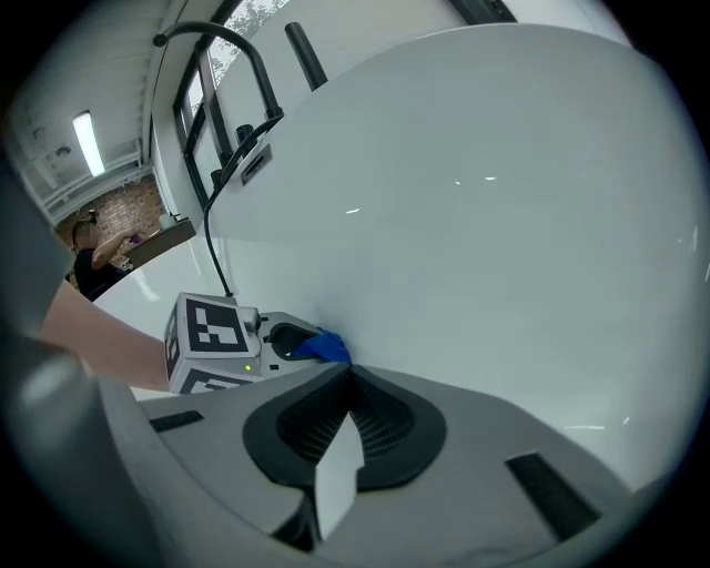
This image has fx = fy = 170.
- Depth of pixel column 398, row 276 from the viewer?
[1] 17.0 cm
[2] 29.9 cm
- [1]
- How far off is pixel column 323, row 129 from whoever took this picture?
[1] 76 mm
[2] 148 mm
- [2]
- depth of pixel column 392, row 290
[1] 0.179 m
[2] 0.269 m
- [1]
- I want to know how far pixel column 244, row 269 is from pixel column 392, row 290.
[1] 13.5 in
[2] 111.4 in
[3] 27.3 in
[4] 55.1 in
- [1]
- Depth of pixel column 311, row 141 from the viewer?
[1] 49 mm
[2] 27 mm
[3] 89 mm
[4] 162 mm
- [4]
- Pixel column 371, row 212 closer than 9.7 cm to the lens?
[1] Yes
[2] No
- [2]
